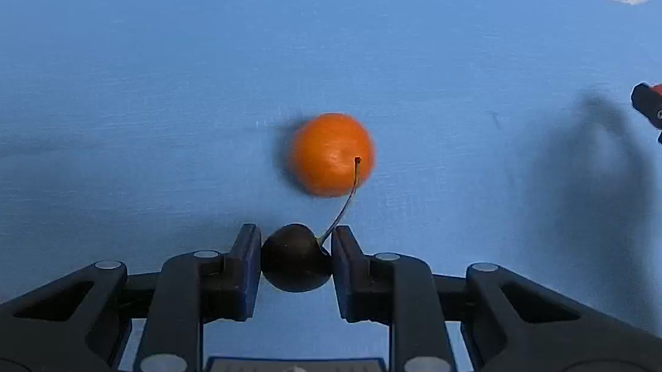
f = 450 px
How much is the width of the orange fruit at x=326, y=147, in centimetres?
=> 4 centimetres
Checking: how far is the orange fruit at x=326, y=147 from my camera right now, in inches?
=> 8 inches
